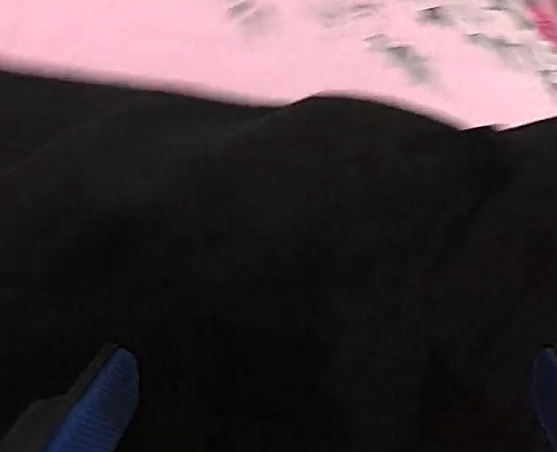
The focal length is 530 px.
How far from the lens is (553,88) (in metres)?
0.389

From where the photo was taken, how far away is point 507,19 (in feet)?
1.393

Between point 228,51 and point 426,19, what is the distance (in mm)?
175

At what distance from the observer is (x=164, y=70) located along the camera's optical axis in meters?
0.258

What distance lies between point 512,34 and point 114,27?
33.8 cm

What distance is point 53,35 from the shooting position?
24.6 centimetres

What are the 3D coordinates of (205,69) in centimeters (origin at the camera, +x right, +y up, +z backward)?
(-3.9, 8.1, -26.6)

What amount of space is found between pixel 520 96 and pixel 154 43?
0.872 ft

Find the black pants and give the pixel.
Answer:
(247,310)

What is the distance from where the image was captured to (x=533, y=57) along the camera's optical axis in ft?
1.327

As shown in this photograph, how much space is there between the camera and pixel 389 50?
328 millimetres

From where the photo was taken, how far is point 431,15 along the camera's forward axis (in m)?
0.373

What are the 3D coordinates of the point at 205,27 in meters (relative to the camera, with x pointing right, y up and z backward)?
(-0.043, 0.113, -0.284)

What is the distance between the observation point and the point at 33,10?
249 mm

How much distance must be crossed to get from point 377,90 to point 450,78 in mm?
71
